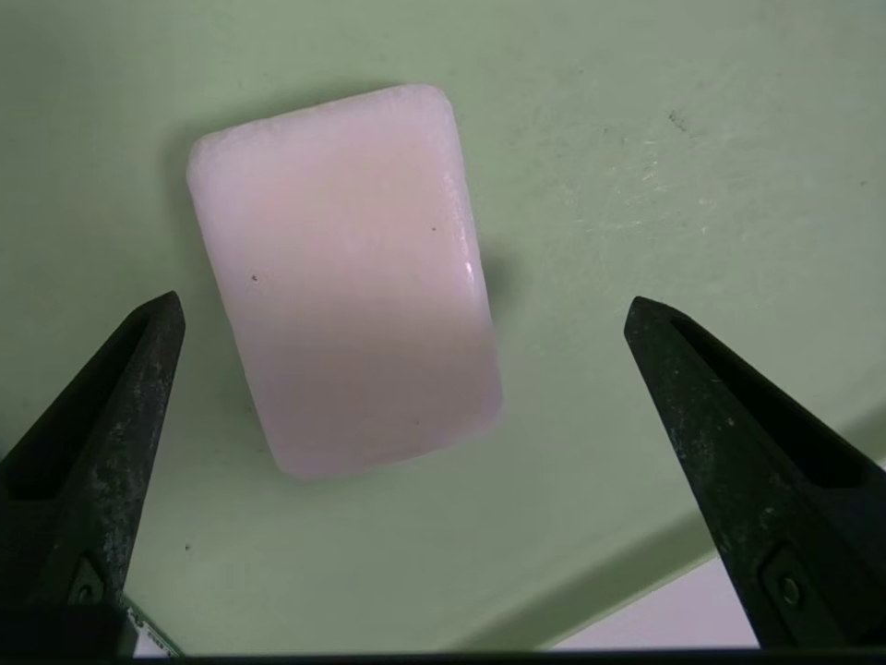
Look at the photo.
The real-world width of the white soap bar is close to 2.3 inches.
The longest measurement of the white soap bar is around 3.3 inches.
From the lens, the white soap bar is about 5.0 inches away.
